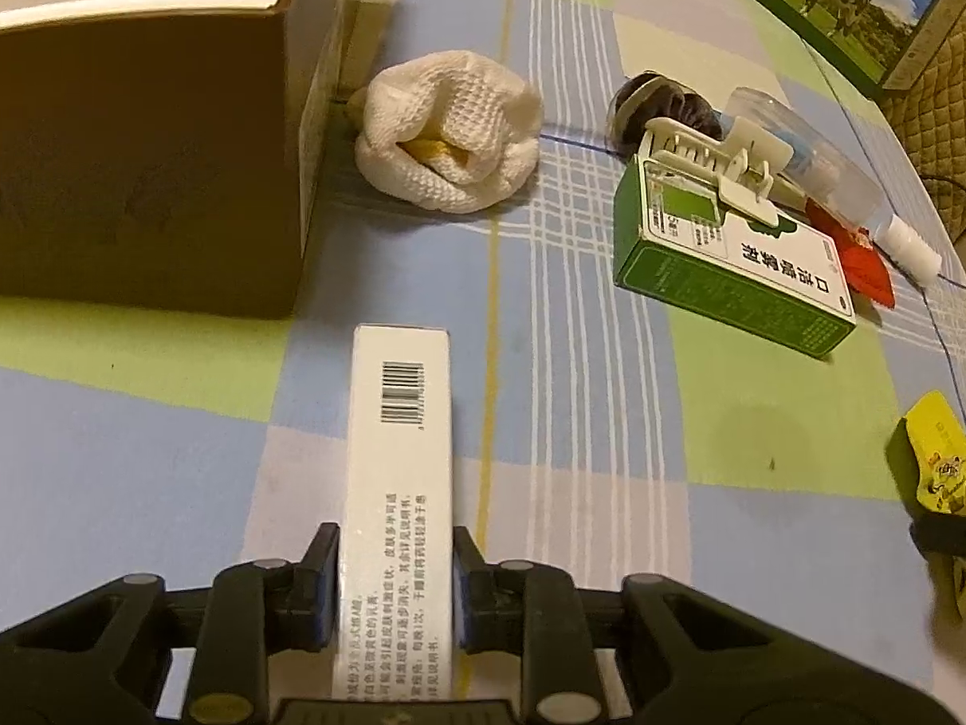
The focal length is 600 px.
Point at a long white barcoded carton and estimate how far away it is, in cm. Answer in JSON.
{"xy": [401, 463], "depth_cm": 14.2}
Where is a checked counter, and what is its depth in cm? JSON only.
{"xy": [13, 463], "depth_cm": 17.0}
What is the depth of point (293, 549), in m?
0.171
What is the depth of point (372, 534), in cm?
13.4
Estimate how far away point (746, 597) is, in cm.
17.5
